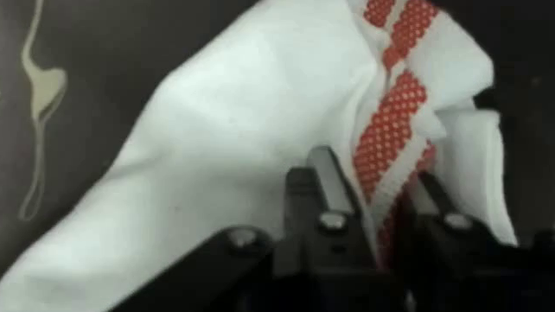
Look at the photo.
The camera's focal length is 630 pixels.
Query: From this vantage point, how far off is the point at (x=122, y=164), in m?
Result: 0.163
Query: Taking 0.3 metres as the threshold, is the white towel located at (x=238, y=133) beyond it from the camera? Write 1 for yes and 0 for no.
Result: 0
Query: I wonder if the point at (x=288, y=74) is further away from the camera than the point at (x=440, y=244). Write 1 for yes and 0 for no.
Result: 1
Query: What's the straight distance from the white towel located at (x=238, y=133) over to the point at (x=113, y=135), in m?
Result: 0.034
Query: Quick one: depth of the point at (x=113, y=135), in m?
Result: 0.167
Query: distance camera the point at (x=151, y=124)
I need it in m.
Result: 0.161
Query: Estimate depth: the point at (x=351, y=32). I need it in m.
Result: 0.158
